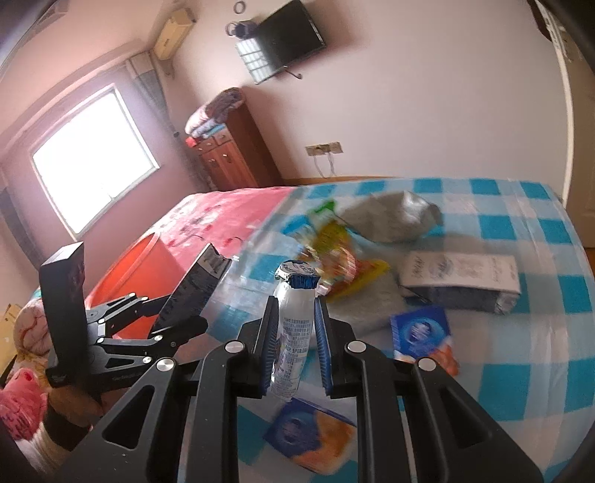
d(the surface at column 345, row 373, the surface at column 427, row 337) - 14 centimeters.
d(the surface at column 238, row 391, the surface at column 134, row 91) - 330 centimeters.
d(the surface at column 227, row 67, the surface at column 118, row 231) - 217 centimeters.
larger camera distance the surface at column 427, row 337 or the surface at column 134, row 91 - The surface at column 134, row 91.
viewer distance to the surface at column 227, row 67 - 157 centimeters.
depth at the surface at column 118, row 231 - 210 centimeters.
